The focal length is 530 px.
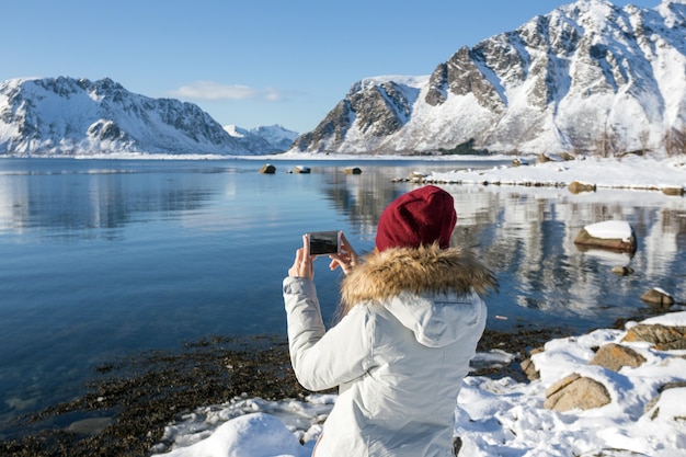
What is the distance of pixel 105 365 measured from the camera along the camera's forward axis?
1042 cm

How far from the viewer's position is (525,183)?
65.0m

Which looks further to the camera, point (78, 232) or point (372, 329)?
point (78, 232)

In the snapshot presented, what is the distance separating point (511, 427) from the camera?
716 centimetres

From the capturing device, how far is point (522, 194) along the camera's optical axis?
170 feet

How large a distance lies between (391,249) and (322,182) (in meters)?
72.4

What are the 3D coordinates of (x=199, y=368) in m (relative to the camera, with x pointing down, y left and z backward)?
(2.73, 2.78, -10.31)

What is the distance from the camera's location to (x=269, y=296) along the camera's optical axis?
15656 millimetres

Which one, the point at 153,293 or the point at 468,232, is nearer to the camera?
the point at 153,293

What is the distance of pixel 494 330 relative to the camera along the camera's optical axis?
12875 millimetres

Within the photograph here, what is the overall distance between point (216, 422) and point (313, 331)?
19.9 ft

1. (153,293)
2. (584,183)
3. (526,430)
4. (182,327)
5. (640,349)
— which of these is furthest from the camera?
(584,183)

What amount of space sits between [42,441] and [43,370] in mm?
2808

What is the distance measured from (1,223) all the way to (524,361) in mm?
31475

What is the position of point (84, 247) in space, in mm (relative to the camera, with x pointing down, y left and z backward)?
(836, 11579, -23781)

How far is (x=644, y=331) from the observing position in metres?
10.6

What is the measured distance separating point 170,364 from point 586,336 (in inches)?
350

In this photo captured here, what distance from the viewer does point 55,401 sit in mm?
8914

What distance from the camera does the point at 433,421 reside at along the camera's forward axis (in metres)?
2.98

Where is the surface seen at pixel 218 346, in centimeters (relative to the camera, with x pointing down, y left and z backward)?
(257, 270, -1150)

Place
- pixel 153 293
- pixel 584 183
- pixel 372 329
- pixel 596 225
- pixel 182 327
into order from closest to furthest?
pixel 372 329, pixel 182 327, pixel 153 293, pixel 596 225, pixel 584 183

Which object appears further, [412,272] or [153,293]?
[153,293]

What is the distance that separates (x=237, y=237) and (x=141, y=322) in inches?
526
